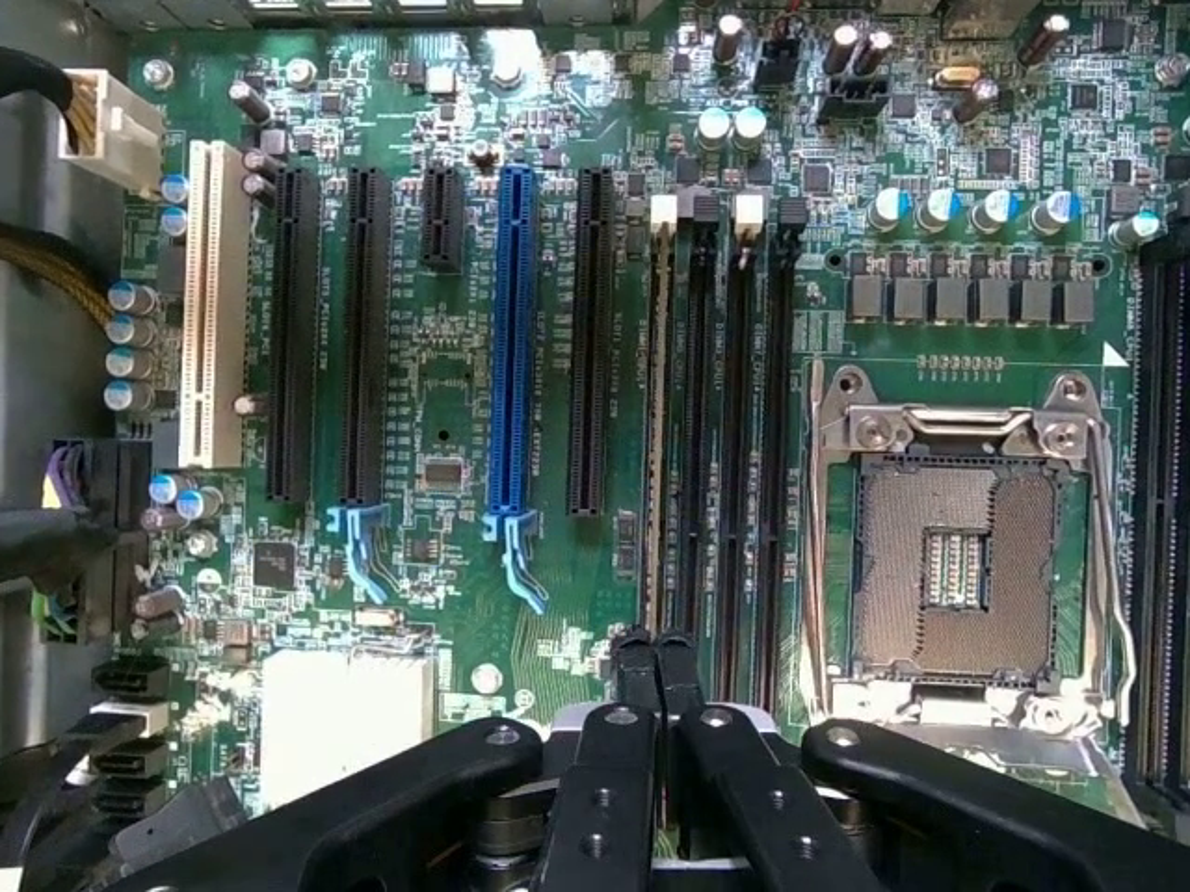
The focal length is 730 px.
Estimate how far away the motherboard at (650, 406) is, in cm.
19.3
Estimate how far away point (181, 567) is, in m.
0.21
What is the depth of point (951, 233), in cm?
18.9
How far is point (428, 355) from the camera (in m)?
0.20
